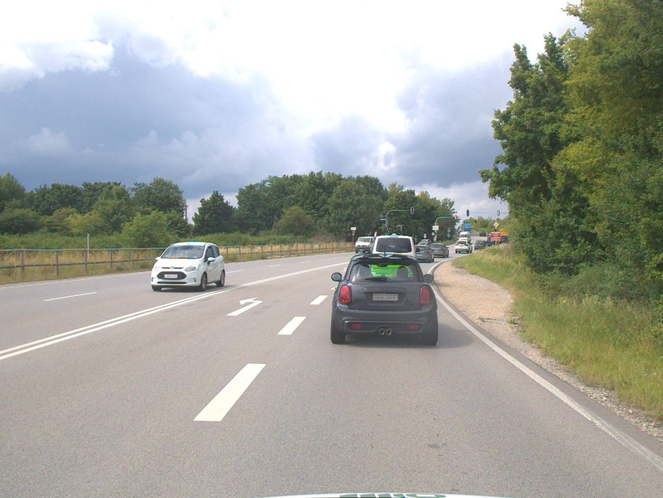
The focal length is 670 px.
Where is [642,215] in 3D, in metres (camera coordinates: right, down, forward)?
(5.47, -0.56, 11.57)

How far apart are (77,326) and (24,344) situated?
2.27 metres

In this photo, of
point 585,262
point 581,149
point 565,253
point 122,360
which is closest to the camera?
point 122,360

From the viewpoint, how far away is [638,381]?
23.5 ft

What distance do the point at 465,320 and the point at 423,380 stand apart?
673 cm

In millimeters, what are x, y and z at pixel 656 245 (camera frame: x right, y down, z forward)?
(5866, -49, 11875)

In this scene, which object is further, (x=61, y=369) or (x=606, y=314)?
(x=606, y=314)

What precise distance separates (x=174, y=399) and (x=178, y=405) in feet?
0.67

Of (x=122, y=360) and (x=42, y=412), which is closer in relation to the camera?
(x=42, y=412)

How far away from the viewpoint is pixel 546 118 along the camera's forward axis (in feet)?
77.1

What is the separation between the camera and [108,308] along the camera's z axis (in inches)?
644

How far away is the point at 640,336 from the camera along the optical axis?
11.0 meters

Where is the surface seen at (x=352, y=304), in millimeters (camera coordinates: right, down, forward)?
(322, 803, 10105)

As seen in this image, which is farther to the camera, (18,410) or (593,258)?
(593,258)

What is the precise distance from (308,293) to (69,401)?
14.9m

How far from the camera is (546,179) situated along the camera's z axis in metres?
25.3

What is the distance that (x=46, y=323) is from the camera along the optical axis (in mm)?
13310

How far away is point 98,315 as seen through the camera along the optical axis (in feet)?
49.2

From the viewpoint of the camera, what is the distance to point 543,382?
25.1 feet

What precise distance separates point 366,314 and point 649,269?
5.80 metres

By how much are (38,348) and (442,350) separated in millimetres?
6064

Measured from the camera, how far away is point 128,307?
1657cm

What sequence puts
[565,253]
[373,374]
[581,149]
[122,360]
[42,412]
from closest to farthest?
[42,412] → [373,374] → [122,360] → [581,149] → [565,253]
